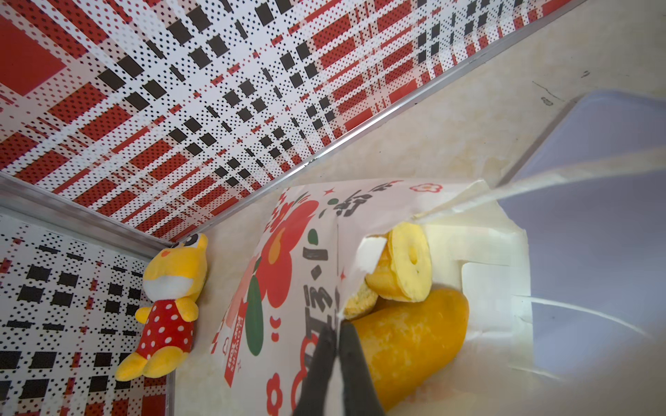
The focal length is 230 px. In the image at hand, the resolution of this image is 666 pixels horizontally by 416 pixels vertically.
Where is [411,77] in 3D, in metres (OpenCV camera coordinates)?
(0.162, -0.266, 0.517)

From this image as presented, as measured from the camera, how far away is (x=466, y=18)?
47.1 cm

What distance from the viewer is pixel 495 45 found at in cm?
49.7

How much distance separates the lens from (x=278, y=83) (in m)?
0.41

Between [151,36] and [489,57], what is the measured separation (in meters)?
0.59

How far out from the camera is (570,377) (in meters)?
0.23

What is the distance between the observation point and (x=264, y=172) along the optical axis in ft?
1.73

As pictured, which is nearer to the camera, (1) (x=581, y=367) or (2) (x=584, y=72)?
(1) (x=581, y=367)

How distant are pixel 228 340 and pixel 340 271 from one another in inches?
4.60

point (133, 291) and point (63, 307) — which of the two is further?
point (133, 291)

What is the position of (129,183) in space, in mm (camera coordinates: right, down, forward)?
(-371, -38, 415)

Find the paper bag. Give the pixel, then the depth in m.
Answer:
(295, 274), 0.129 m

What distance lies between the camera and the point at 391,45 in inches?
17.62

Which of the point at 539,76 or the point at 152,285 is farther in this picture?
the point at 539,76

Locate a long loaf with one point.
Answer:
(407,338)

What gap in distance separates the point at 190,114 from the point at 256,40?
153mm

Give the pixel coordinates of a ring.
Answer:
(410,261)

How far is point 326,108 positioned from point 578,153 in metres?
0.41

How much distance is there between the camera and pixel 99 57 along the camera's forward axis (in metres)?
0.29

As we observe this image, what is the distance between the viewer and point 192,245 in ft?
1.36
